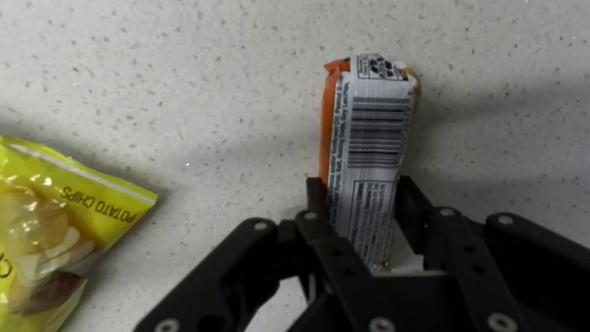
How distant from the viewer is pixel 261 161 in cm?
18.6

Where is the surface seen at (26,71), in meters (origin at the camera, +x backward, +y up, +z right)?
(-0.163, 0.044, -0.131)

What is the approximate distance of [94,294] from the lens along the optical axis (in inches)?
8.40

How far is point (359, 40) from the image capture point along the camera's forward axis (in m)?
0.166

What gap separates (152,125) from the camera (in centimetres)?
17.6

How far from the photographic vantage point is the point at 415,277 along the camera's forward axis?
94 millimetres

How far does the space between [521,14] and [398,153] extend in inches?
3.76

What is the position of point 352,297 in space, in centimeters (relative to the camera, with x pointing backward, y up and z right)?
(-7.8, -3.1, 1.2)

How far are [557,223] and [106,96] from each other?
0.273 metres

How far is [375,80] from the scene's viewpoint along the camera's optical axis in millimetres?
138

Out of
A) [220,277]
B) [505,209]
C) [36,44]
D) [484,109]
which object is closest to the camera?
[220,277]

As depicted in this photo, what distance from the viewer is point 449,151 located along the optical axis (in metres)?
0.190

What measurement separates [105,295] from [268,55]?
181mm

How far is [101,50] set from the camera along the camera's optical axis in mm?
161

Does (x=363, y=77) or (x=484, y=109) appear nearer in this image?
(x=363, y=77)

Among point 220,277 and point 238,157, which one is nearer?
point 220,277

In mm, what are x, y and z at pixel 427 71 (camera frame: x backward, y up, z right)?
(-173, 47, 67)

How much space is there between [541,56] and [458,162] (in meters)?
0.067

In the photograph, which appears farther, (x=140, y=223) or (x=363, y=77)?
(x=140, y=223)

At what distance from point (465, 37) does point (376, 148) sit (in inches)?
3.02

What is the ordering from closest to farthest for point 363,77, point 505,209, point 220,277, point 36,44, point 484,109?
point 220,277 → point 363,77 → point 36,44 → point 484,109 → point 505,209

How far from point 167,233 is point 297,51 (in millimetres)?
128

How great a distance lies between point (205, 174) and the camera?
0.614 feet
